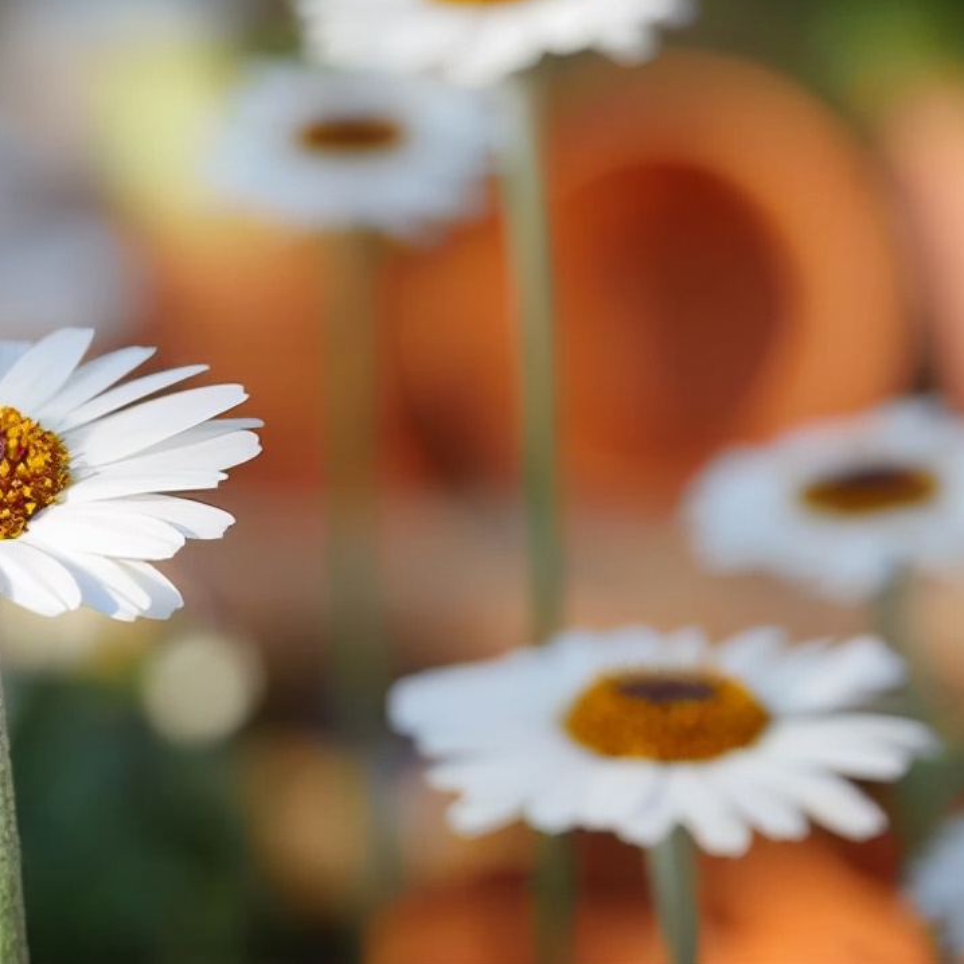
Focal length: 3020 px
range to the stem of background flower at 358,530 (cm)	48.8
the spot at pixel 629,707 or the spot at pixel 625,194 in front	spot at pixel 629,707
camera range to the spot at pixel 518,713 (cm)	29.2
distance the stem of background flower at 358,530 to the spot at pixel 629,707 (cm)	20.6
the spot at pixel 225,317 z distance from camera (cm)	64.6
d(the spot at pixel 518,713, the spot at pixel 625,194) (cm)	34.2
